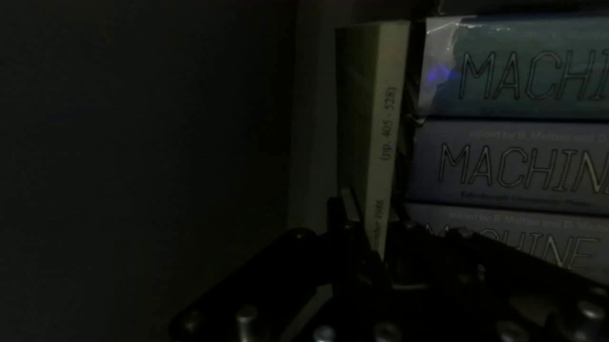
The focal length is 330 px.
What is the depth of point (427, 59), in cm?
14.1
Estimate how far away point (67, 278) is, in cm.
9.4
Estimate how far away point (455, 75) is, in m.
0.139
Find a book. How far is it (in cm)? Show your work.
Location: (529, 165)
Opposite edges: (506, 207), (509, 121)
Apparent span = √((509 − 506)² + (207 − 121)²) = 86 px
Real span ≈ 4.1 cm
Distance from the camera = focal length × real span ÷ apparent span = 330 × 4.1 ÷ 86 = 15.7 cm
